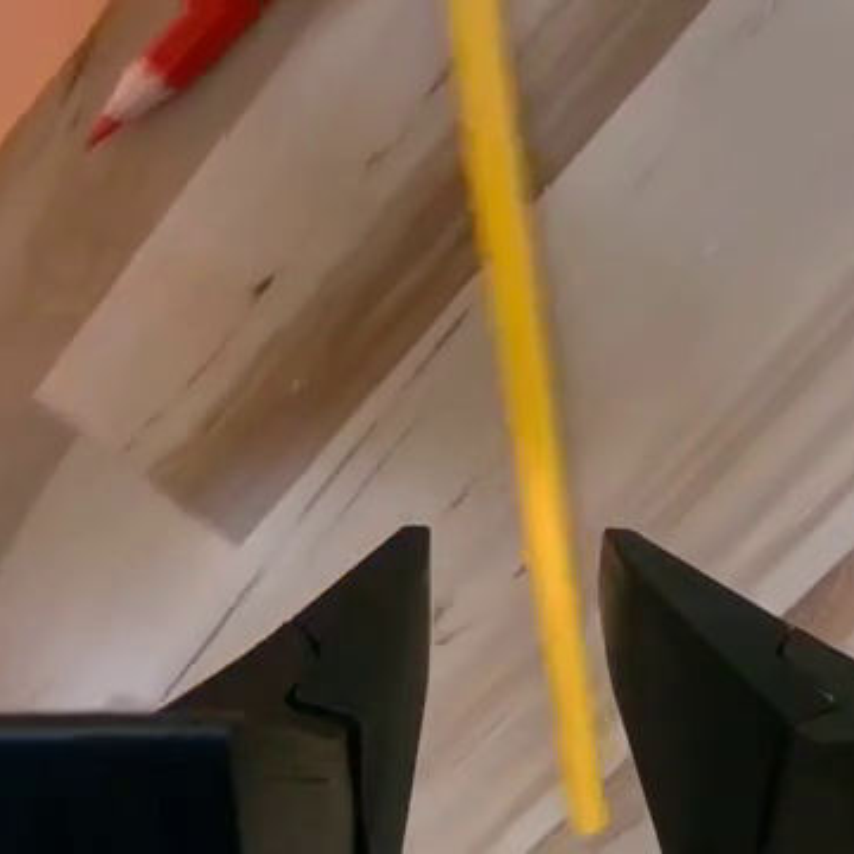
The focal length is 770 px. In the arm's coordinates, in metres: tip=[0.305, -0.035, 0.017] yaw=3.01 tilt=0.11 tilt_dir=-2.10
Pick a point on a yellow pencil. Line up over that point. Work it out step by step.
Yellow pencil: at (511, 357)
Where the gripper would land: (508, 499)
Offset right in the image ≈ 0.000 m
Offset up in the image ≈ 0.026 m
Image right, in the arm's axes = (cos(yaw), sin(yaw)) = (cos(3.01), sin(3.01)) = (-0.991, 0.131)
Image up, in the arm's axes = (-sin(yaw), cos(yaw)) = (-0.131, -0.991)
Move = offset right · image right + offset up · image up = 0.000 · (-0.991, 0.131) + 0.026 · (-0.131, -0.991) = (-0.003, -0.026) m
Target = tip + move = (0.305, -0.035) + (-0.003, -0.026) = (0.302, -0.061) m
Distance to move = √((-0.003)² + (-0.026)²) = 0.026 m
Lined up to begin with (within 0.02 m)? 0.026 ≥ 0.02, so no
